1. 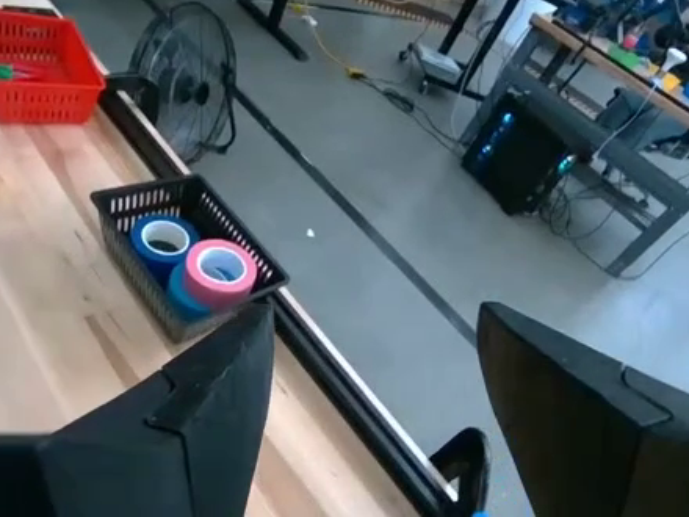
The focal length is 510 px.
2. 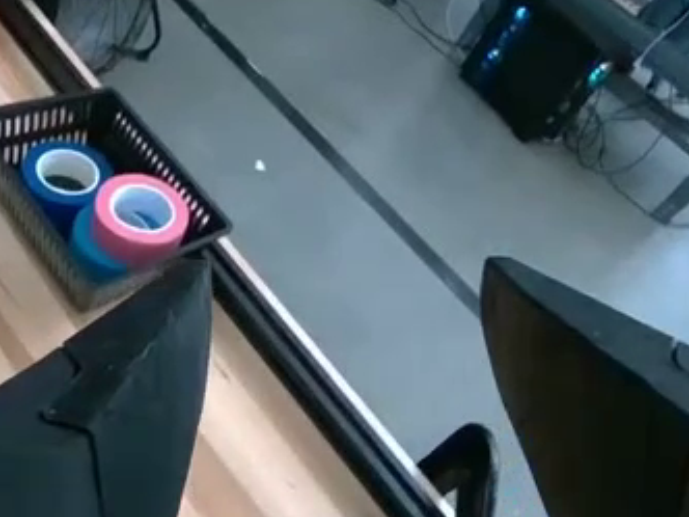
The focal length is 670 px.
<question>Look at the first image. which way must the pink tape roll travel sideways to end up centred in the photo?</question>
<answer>right</answer>
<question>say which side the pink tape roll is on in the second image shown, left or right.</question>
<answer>left</answer>
